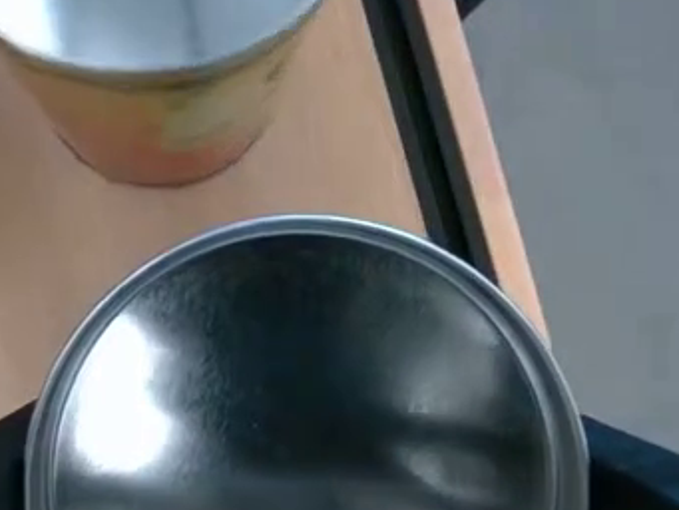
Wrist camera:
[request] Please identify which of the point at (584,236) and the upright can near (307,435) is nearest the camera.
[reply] The upright can near (307,435)
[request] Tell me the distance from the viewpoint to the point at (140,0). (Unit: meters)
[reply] 0.087 meters
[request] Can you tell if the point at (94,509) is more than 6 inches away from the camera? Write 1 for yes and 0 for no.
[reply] 0
